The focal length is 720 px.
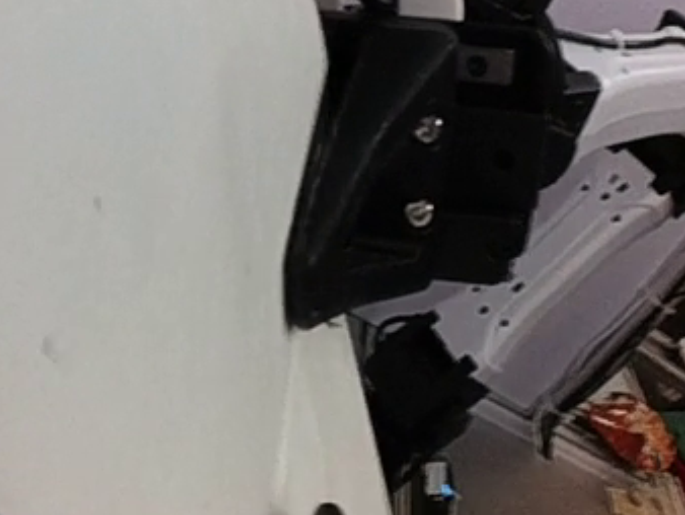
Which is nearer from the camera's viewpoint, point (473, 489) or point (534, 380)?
point (473, 489)

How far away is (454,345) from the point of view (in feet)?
1.685

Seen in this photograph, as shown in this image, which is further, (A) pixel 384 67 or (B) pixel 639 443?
(B) pixel 639 443

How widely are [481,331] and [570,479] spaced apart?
38.0cm

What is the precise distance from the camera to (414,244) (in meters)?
0.169

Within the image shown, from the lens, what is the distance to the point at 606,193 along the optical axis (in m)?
0.499

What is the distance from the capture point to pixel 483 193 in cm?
18.1

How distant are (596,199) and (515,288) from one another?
0.088 m

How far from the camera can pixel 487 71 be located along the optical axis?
17.8 cm

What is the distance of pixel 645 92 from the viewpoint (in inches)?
14.34

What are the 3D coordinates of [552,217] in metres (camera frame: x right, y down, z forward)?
(0.155, -0.027, 0.515)

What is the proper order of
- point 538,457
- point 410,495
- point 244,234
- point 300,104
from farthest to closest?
1. point 538,457
2. point 410,495
3. point 300,104
4. point 244,234

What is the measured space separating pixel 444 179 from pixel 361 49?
0.041 meters

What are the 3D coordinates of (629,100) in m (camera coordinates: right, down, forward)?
(0.155, -0.080, 0.358)

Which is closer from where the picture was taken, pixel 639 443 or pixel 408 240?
pixel 408 240

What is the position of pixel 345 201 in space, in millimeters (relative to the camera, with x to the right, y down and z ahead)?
(1, -10, 130)

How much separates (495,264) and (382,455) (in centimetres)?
40.5

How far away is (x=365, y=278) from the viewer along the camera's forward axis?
0.150m

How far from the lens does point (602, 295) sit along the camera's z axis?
29.82 inches

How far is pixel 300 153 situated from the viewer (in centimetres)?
13.1

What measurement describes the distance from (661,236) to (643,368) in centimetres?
57.8

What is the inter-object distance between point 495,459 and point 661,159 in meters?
0.383

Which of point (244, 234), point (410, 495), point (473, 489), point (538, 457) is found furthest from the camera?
point (538, 457)
